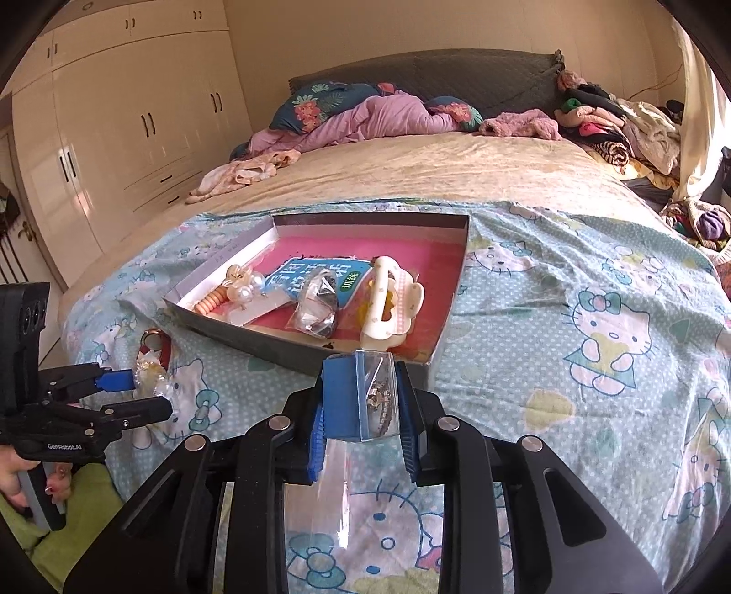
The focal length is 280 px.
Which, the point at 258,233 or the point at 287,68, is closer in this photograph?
the point at 258,233

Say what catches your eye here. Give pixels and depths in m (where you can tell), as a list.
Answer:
- dark tray (256, 338): 0.200 m
- small blue-and-clear jewelry box (375, 397)
- Hello Kitty bedspread (594, 365): 0.151 m

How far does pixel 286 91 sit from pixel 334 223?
2.61 m

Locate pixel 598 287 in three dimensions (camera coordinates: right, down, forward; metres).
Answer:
(0.231, -0.013, 0.204)

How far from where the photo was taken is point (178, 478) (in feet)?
0.16

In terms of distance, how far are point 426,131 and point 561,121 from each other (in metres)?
0.92

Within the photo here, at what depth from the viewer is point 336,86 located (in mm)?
1291

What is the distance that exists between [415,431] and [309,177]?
821mm

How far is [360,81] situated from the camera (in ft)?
5.43

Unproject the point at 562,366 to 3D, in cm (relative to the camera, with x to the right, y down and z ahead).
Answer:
(14.3, 4.8, 15.9)

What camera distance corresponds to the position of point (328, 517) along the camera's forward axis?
0.410ft

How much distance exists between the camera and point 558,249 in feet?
0.91

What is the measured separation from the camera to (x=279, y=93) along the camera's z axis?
2.09 metres

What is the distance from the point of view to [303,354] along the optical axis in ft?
0.61

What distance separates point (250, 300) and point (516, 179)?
59.7 centimetres

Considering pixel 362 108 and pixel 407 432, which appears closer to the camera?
pixel 407 432

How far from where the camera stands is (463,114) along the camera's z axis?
3.809ft

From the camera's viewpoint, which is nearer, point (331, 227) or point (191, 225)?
point (331, 227)
